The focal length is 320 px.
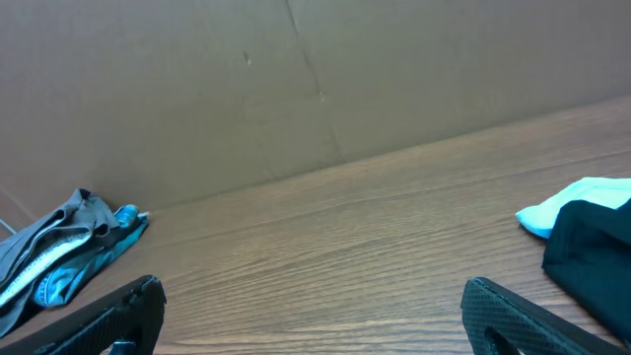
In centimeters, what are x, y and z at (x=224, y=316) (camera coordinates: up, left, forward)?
(-16.5, 10.4, 37.5)

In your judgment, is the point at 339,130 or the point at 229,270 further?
the point at 339,130

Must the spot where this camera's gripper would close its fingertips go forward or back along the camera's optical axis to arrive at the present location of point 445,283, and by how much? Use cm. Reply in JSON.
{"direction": "forward", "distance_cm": 22.1}

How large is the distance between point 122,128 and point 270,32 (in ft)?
1.250

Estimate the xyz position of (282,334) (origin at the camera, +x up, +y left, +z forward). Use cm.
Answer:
(-16.1, 3.1, 32.4)

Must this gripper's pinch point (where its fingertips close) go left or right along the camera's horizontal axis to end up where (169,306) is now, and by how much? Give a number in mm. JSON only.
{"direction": "left", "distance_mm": 192}

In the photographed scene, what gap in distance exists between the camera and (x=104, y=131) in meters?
0.681

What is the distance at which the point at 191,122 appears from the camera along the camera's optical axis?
0.651 m

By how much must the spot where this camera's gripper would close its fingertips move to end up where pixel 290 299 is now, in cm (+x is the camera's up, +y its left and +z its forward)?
(-10.6, 2.5, 27.0)

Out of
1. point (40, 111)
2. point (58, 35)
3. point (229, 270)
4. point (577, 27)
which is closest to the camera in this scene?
point (229, 270)

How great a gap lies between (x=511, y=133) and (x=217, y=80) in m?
0.534

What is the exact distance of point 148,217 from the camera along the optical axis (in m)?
0.740

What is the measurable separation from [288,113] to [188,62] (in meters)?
0.207

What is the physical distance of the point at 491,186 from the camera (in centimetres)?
42.8

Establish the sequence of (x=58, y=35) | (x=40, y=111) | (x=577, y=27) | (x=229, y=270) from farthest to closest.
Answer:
(x=40, y=111) → (x=58, y=35) → (x=577, y=27) → (x=229, y=270)

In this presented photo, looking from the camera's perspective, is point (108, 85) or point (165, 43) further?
point (108, 85)

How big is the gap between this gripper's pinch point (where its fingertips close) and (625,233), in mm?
288

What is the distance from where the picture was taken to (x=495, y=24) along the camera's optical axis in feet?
1.688

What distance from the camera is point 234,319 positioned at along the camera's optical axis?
14.36 inches

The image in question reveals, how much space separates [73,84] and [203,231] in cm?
40.1

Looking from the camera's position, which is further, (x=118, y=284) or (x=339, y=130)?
(x=339, y=130)

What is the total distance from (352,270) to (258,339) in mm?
126

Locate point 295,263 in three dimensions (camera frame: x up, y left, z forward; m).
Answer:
(-0.115, 0.023, 0.419)

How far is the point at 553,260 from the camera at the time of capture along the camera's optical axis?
282 millimetres

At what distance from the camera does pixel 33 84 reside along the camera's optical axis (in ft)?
2.108

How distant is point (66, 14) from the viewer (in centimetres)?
57.1

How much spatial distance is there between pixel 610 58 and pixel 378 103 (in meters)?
0.379
